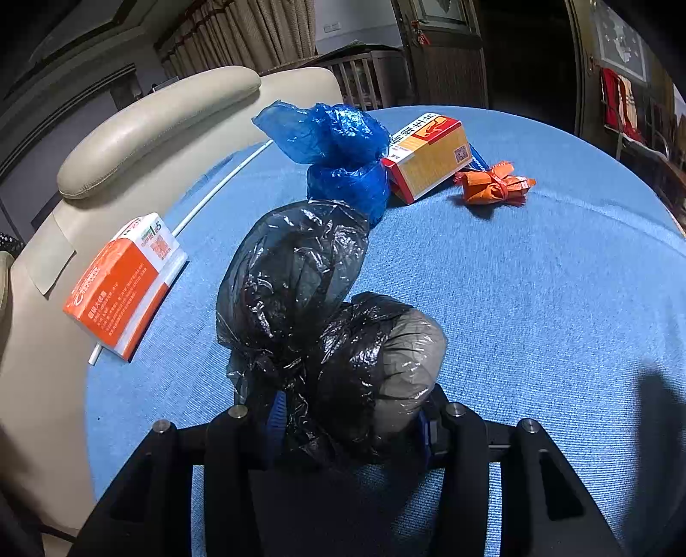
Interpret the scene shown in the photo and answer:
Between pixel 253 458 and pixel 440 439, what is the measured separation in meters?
0.055

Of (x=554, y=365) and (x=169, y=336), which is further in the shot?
(x=169, y=336)

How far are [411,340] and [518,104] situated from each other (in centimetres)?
393.3

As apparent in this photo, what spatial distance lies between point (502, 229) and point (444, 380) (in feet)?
0.433

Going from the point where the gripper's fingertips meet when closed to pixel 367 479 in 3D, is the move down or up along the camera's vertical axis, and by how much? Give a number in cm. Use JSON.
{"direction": "down", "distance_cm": 4.6}

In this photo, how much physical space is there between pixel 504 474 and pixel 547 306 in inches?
4.33

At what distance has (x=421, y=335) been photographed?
3.45 inches

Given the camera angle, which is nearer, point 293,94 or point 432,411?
point 432,411

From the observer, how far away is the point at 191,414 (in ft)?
0.437

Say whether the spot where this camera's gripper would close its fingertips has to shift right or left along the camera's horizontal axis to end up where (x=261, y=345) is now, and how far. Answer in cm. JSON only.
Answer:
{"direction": "left", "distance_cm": 3.0}

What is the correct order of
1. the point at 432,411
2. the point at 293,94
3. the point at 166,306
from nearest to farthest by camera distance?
the point at 432,411 < the point at 166,306 < the point at 293,94

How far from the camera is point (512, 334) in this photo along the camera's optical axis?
0.120 m

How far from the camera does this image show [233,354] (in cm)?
10.0

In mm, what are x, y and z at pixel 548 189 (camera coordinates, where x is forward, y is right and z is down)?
(196, 215, -110)

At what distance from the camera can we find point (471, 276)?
0.152 m

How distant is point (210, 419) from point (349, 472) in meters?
0.087

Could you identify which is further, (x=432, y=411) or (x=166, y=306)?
(x=166, y=306)

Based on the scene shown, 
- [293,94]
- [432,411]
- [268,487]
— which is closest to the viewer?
[432,411]

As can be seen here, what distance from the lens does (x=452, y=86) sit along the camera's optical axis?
4.345 feet

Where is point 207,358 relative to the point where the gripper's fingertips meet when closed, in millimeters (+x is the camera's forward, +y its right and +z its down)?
(29, -91, 9)

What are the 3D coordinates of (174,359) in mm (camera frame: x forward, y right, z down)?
(166, -127, 49)

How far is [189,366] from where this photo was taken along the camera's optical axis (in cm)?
15.9

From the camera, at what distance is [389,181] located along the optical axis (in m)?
0.201

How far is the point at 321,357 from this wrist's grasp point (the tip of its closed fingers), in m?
0.046

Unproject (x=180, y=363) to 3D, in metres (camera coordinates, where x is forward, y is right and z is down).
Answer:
(0.162, -0.118, 0.050)

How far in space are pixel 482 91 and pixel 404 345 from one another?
244.4cm

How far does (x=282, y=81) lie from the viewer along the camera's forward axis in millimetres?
541
